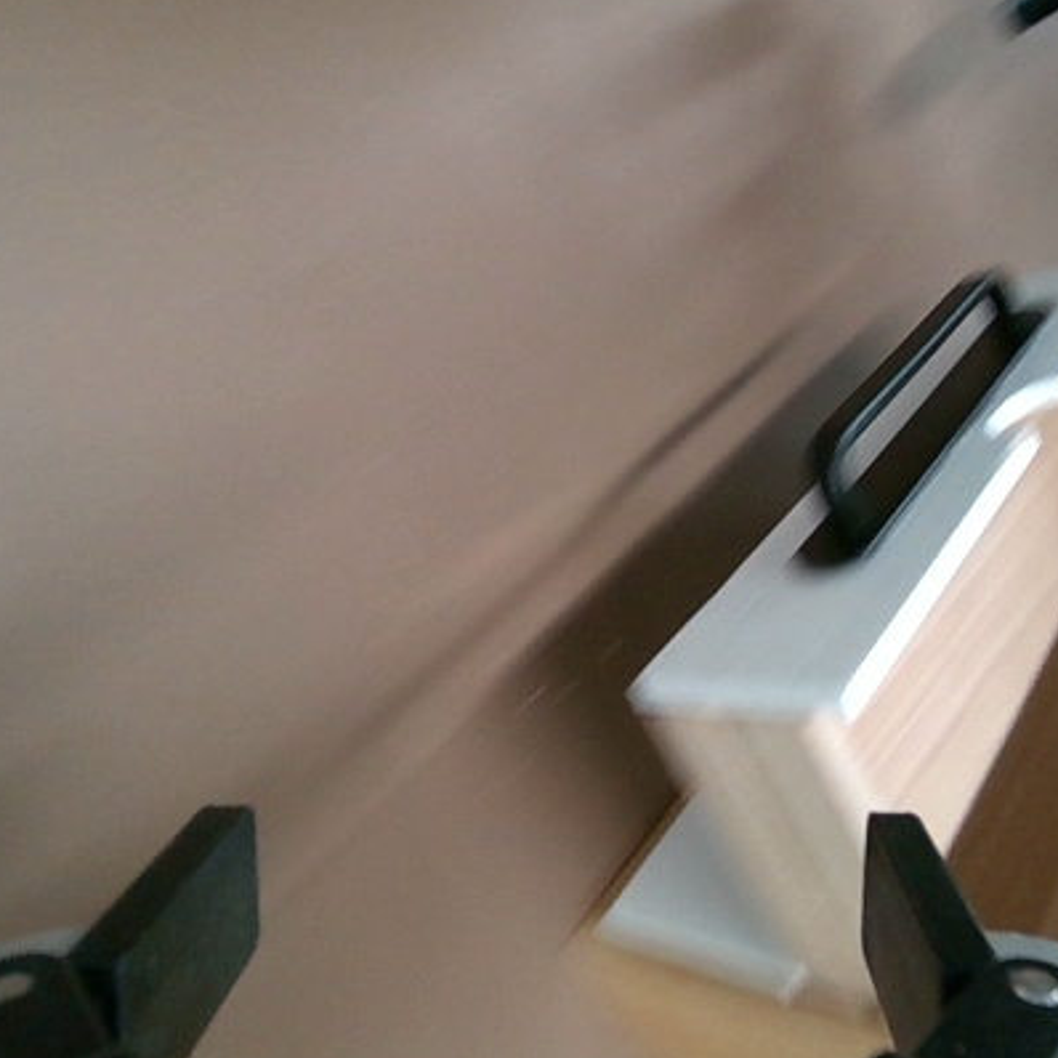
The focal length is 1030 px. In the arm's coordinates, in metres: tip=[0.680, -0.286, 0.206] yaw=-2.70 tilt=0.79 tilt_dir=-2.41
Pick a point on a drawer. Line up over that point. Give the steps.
Drawer: pixel (889, 564)
Where the gripper would land: (130, 715)
Gap right in the image: about 0.178 m
Gap up in the image: about 0.041 m
Image right, in the arm's axes = (cos(yaw), sin(yaw)) = (cos(-2.70), sin(-2.70)) = (-0.904, -0.427)
Image up, in the arm's axes = (-sin(yaw), cos(yaw)) = (0.427, -0.904)
Move = gap right * image right + gap up * image up = 0.178 * (-0.904, -0.427) + 0.041 * (0.427, -0.904) = (-0.143, -0.113) m
Goal = tip + move = (0.680, -0.286) + (-0.143, -0.113) = (0.537, -0.399) m
Distance to move = sqrt((-0.143)^2 + (-0.113)^2) = 0.182 m
Lined up before moving (within 0.02 m)? 0.182 >= 0.02, so no
